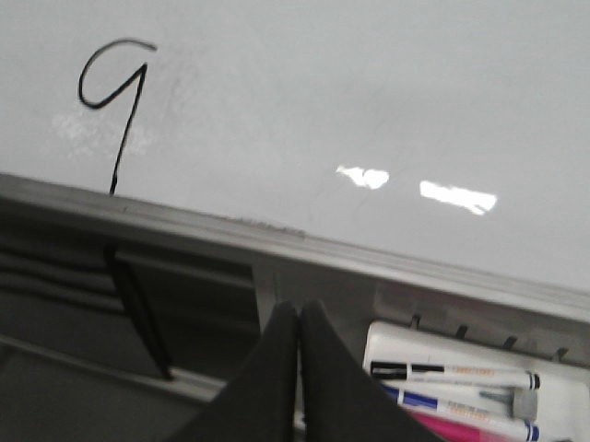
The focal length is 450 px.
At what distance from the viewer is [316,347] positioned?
3.49 inches

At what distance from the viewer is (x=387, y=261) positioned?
294 millimetres

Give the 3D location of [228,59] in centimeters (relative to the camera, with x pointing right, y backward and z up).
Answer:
(-4.7, -30.3, 10.2)

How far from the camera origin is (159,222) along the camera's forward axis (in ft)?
1.071

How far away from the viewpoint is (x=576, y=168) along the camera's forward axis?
264 mm

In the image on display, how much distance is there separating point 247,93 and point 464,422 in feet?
1.025

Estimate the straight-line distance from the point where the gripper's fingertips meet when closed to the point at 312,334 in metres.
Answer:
0.025

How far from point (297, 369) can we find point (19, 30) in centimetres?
35.7

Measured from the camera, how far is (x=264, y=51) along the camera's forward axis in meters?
0.297

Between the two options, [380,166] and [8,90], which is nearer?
[380,166]

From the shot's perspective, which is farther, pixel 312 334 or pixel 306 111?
pixel 306 111

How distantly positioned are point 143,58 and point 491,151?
23.9cm

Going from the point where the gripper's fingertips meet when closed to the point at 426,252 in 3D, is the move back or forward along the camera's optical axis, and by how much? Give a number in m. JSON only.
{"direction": "forward", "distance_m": 0.174}

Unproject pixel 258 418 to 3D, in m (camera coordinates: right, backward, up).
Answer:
(-0.006, -0.066, -0.030)

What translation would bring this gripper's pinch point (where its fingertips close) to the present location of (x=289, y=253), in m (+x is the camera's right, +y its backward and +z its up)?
(-0.007, -0.188, 0.003)

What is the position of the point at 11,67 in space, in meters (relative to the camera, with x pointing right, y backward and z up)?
(-0.214, -0.339, 0.107)

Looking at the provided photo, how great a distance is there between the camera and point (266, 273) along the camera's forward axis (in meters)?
0.399

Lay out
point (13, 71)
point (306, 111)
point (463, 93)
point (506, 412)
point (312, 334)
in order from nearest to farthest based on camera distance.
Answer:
point (312, 334) < point (463, 93) < point (306, 111) < point (13, 71) < point (506, 412)

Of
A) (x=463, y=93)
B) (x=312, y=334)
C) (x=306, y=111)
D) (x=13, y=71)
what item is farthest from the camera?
(x=13, y=71)

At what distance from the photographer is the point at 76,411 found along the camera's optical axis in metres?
1.078

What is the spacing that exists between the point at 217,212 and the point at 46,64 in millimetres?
167

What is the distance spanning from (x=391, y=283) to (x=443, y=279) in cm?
3.3

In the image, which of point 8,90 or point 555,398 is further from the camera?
point 555,398

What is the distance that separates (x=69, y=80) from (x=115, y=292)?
0.253m

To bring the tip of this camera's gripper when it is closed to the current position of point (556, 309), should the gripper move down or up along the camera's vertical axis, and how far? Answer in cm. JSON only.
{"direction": "down", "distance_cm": 2.7}

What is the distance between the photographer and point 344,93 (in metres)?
0.289

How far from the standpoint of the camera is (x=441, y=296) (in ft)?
0.970
